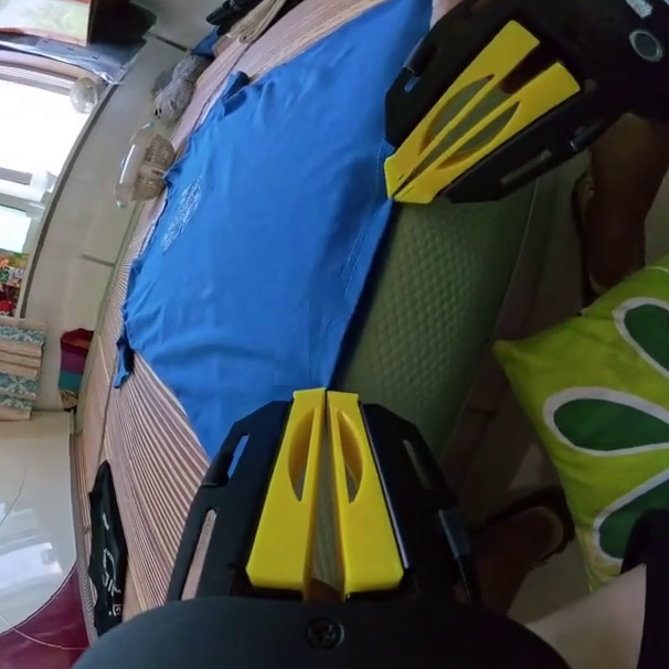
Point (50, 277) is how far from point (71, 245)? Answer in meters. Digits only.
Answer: 0.321
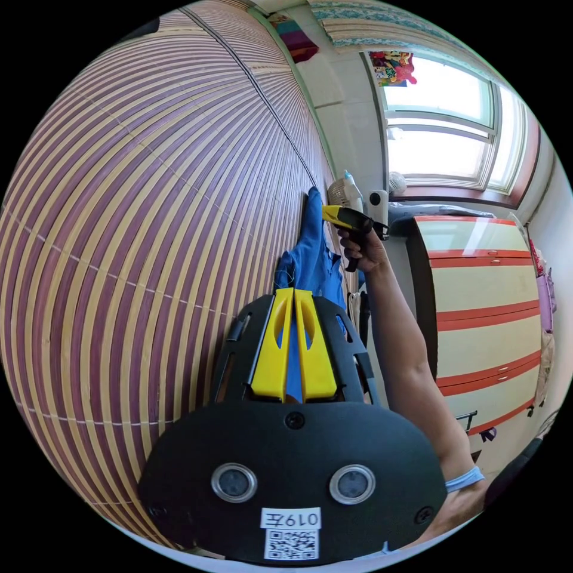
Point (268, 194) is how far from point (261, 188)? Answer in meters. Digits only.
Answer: 0.023
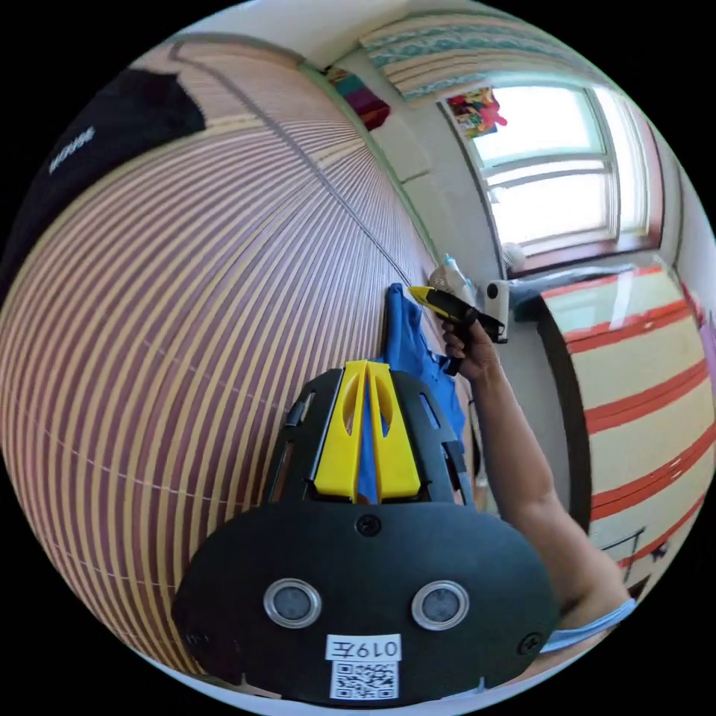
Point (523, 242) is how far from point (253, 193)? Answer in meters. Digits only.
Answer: 3.450
